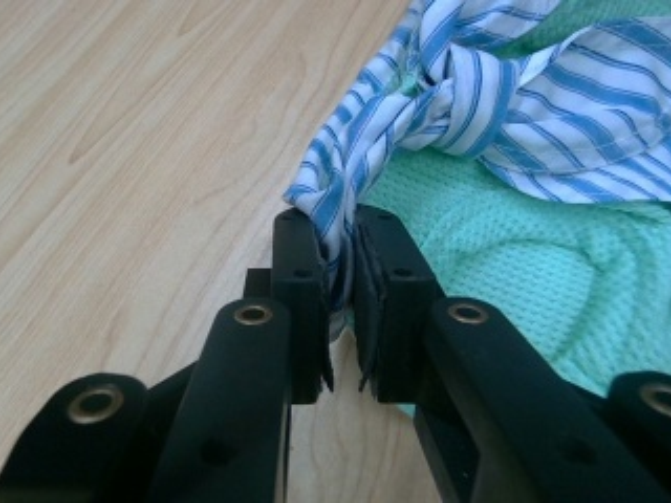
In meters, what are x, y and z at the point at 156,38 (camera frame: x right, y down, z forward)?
(-0.079, -0.094, 0.195)

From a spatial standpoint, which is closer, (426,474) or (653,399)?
(653,399)

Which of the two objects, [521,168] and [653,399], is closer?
[653,399]

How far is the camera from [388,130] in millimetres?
108

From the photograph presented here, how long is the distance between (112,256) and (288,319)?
0.107 metres

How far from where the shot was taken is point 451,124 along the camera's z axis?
11.4 centimetres

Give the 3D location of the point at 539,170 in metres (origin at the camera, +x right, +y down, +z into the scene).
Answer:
(0.051, -0.020, 0.119)

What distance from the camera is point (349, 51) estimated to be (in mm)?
177

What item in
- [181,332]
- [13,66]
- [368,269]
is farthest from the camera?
[13,66]

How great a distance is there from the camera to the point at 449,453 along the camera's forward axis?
6.9cm

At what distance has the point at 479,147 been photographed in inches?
4.72

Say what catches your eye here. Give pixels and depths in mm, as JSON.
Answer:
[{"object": "table", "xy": [66, 189], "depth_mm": 165}, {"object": "striped collar", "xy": [527, 95], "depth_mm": 121}, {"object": "green garment", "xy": [527, 260], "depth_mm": 112}]

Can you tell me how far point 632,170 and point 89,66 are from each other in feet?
0.680

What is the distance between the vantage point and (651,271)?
12.5 centimetres

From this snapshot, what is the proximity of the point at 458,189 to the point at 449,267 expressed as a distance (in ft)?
0.072

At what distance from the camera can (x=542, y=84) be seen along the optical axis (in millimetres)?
122

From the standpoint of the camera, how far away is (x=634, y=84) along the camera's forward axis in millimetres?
130

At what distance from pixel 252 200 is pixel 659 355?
11.9 cm
